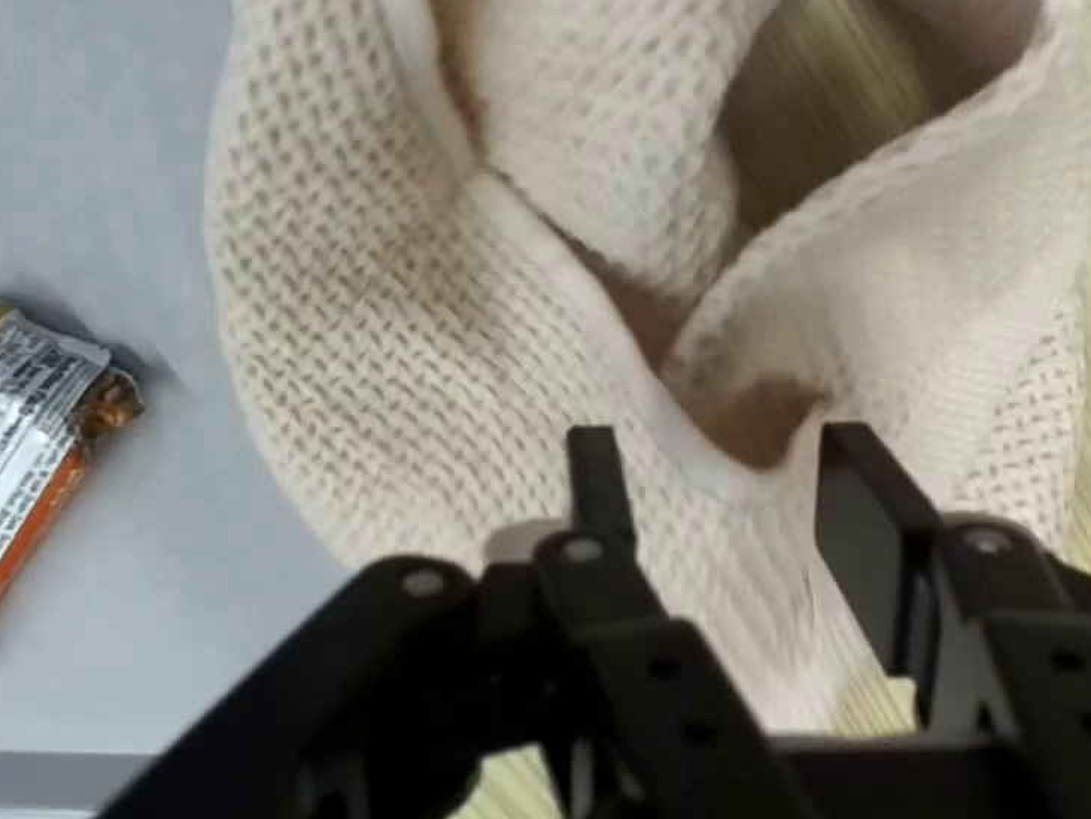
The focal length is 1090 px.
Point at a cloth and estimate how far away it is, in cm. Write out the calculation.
Position in the image: (497, 276)
Endpoints: (216, 290), (1076, 290)
Size in the image = 1076 - 216 = 860 px
Real size ≈ 18.0 cm
Depth = focal length · real size / size in the image = 1090 · 18.0 / 860 = 22.8 cm
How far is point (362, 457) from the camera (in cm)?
24.2
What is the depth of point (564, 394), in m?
0.232
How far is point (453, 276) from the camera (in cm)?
23.0
